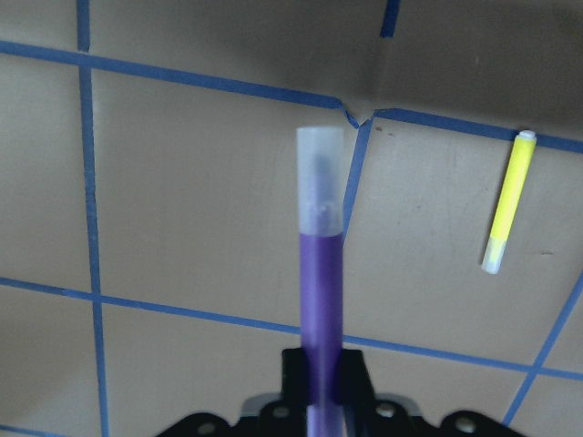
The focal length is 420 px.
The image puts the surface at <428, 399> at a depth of 48.1 cm.
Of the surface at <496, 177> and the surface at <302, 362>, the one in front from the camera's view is the surface at <302, 362>.
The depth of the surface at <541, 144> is 35.5 cm.
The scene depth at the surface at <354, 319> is 44.0 cm.
